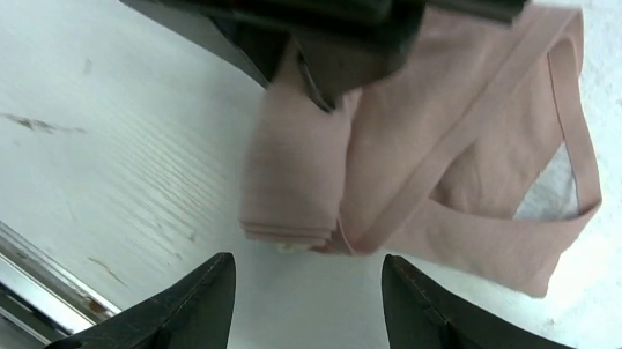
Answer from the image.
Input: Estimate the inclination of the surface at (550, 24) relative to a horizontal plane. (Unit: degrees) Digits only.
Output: 32
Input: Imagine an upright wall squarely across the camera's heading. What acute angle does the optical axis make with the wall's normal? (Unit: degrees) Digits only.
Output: 83
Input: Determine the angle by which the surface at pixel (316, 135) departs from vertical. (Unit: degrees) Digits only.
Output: 58
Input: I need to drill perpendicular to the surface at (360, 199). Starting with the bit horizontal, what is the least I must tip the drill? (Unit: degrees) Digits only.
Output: 83
